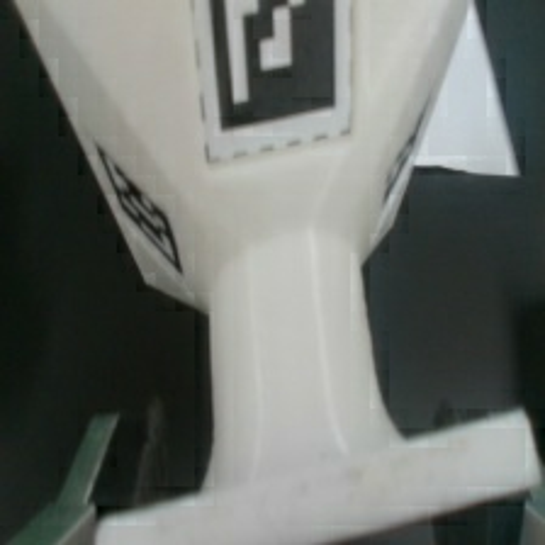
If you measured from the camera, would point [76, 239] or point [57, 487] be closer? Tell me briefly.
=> Of point [76, 239] and point [57, 487], the lower depth value goes to point [57, 487].
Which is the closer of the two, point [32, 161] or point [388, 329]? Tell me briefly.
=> Out of point [32, 161] and point [388, 329], closest to the camera is point [388, 329].
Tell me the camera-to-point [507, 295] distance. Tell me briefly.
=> Point [507, 295] has a depth from the camera of 17.5 centimeters.
